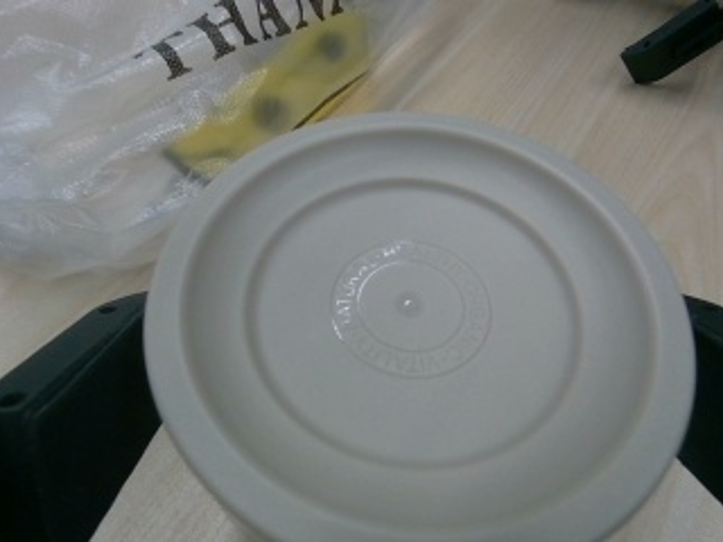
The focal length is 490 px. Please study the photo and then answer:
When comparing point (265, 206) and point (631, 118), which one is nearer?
point (265, 206)

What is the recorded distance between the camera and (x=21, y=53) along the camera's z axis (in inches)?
5.31

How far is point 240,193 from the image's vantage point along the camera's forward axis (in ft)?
0.26

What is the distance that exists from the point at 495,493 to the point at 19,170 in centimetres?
15.2

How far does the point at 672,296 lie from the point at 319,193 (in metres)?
0.06

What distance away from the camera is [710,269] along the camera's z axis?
7.21 inches

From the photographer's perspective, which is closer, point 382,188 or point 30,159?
point 382,188

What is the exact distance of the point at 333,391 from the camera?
0.07m

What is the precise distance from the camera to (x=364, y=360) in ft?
0.24

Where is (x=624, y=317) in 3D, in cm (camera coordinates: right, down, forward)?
(4.0, 0.7, 7.4)

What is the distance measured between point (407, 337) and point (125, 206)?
11.7cm

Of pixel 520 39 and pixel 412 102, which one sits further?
pixel 520 39

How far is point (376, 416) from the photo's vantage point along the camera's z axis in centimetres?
6.8

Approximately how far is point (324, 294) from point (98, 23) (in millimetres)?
123

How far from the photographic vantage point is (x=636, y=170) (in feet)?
0.70

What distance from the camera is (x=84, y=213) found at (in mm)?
147

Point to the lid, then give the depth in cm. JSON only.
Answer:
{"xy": [412, 328], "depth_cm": 7.6}

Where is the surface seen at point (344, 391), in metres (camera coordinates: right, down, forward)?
(-0.002, 0.017, 0.070)
